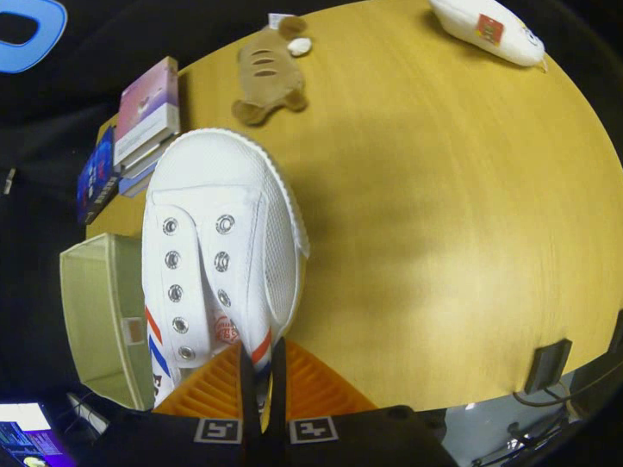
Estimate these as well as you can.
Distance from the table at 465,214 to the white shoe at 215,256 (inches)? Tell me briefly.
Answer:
The distance from the white shoe at 215,256 to the table at 465,214 is 11.4 in.
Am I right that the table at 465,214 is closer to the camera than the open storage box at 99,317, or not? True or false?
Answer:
True.
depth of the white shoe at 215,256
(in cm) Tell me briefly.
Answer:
The white shoe at 215,256 is at a depth of 11.6 cm.
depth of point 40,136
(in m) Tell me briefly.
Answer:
The z-distance from the camera to point 40,136 is 0.607 m.
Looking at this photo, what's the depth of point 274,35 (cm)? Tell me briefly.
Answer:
In this image, the depth of point 274,35 is roughly 36.9 cm.
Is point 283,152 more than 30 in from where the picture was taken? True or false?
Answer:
False.
